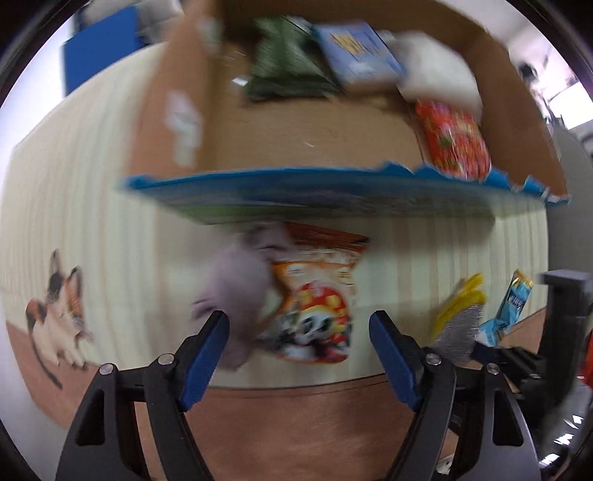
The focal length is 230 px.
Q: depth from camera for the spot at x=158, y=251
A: About 7.5 inches from the camera.
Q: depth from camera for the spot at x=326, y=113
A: About 7.7 inches from the camera.
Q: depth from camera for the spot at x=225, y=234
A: About 7.7 inches from the camera.
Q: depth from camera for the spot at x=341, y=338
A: About 6.8 inches from the camera.
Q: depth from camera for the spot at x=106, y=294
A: About 7.3 inches from the camera.
